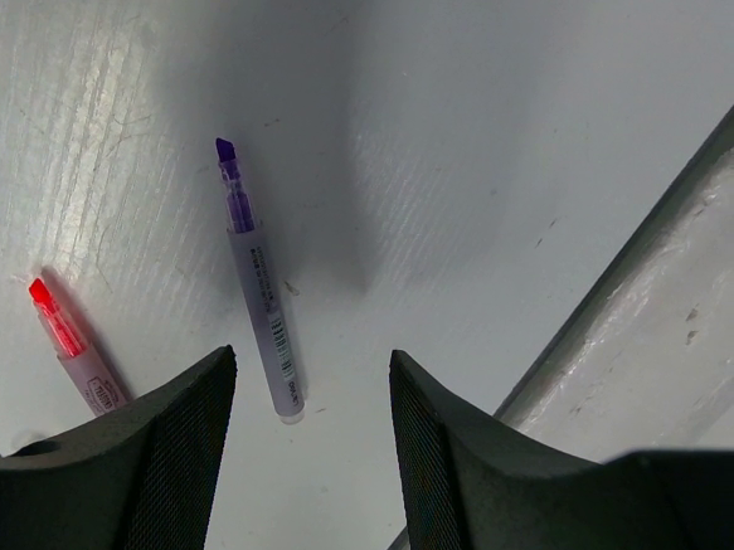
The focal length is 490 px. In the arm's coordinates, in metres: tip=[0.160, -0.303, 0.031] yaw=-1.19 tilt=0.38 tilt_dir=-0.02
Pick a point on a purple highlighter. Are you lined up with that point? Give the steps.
Purple highlighter: pixel (258, 280)
Going straight down, the gripper lands at: (301, 311)
Gap right in the picture ≈ -0.014 m
Gap up in the picture ≈ 0.017 m
Picture right, in the arm's axes = (cos(yaw), sin(yaw)) = (cos(-1.19), sin(-1.19)) = (0.372, -0.928)
Picture up, in the arm's axes = (-sin(yaw), cos(yaw)) = (0.928, 0.372)
Move = gap right · picture right + gap up · picture up = -0.014 · (0.372, -0.928) + 0.017 · (0.928, 0.372) = (0.011, 0.019) m
Goal = tip + move = (0.160, -0.303) + (0.011, 0.019) = (0.171, -0.284) m
Length of the move = √(0.011² + 0.019²) = 0.022 m
Lined up (within 0.02 m)? 0.022 ≥ 0.02, so no
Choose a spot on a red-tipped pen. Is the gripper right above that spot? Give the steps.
Red-tipped pen: pixel (73, 347)
Going straight down, the gripper lands at: (301, 311)
Gap right in the picture ≈ -0.075 m
Gap up in the picture ≈ -0.004 m
Picture right, in the arm's axes = (cos(yaw), sin(yaw)) = (cos(-1.19), sin(-1.19)) = (0.372, -0.928)
Picture up, in the arm's axes = (-sin(yaw), cos(yaw)) = (0.928, 0.372)
Move = gap right · picture right + gap up · picture up = -0.075 · (0.372, -0.928) + (-0.004) · (0.928, 0.372) = (-0.032, 0.068) m
Goal = tip + move = (0.160, -0.303) + (-0.032, 0.068) = (0.128, -0.235) m
Length of the move = √((-0.032)² + 0.068²) = 0.075 m
Lined up (within 0.02 m)? 0.075 ≥ 0.02, so no
